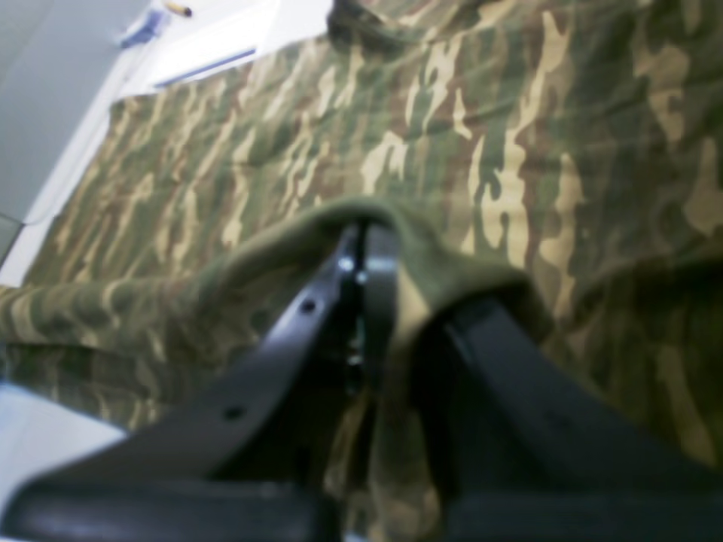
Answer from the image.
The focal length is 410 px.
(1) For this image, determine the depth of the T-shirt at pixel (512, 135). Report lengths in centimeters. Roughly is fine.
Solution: 25 cm.
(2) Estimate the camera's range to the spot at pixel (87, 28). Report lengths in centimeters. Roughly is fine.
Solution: The spot at pixel (87, 28) sits about 68 cm away.
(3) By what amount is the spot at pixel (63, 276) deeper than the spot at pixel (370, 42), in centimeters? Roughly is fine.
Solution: It's 12 cm farther away.
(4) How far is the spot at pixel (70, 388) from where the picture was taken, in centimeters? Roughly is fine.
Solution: 38 cm from the camera.
